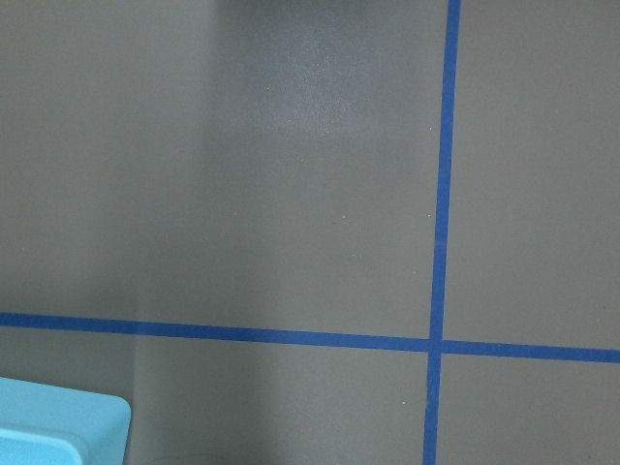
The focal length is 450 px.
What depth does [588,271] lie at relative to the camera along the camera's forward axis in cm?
36.6

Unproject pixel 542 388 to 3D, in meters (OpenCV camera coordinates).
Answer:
(0.186, 0.127, 0.358)

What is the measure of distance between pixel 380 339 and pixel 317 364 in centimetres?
5.3

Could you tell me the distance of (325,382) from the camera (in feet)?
1.141

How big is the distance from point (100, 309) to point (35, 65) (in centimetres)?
19.7

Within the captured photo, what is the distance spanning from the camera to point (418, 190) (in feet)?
1.186

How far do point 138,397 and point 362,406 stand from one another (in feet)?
0.564

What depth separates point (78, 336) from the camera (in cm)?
33.8

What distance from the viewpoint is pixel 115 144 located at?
0.348m

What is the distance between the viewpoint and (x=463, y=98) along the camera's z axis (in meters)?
0.368

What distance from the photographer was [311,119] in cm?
35.9

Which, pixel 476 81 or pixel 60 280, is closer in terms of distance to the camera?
pixel 60 280

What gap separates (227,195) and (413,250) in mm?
154

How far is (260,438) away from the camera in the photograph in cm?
34.2

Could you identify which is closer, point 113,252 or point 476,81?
point 113,252

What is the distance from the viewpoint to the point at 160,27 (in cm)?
35.6

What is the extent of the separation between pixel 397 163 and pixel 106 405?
0.286 meters

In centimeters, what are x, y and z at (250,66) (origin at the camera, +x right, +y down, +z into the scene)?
(-4.8, -13.2, 35.9)

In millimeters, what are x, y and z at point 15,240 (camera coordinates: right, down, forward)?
(-224, 8, 340)

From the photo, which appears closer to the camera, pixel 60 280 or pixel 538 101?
pixel 60 280

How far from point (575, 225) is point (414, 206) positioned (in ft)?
0.448
